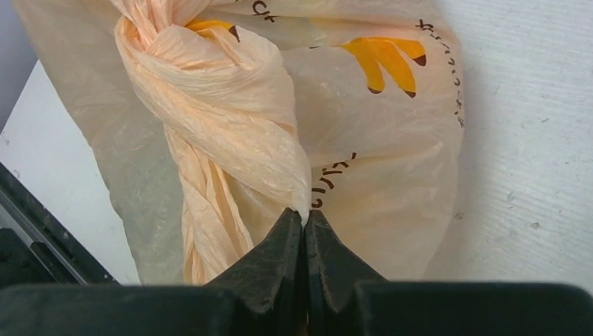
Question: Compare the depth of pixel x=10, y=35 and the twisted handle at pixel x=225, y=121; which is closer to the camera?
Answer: the twisted handle at pixel x=225, y=121

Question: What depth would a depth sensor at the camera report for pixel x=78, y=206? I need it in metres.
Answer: 0.464 m

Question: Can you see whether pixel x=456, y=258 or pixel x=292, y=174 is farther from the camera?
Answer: pixel x=456, y=258

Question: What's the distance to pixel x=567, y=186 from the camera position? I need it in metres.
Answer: 0.228 m

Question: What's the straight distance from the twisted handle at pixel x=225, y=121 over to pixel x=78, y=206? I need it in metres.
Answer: 0.385 m

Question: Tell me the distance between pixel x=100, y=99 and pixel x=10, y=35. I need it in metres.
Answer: 0.518 m

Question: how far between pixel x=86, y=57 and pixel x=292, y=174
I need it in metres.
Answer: 0.152 m

